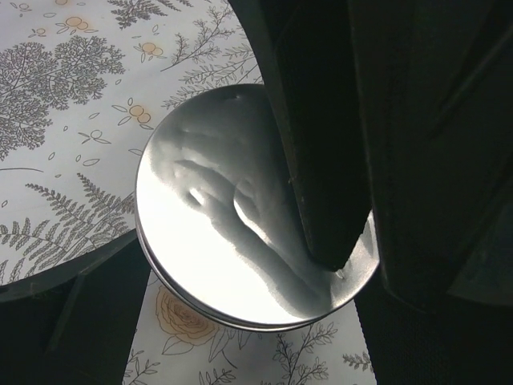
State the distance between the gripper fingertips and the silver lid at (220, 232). around 49 millimeters
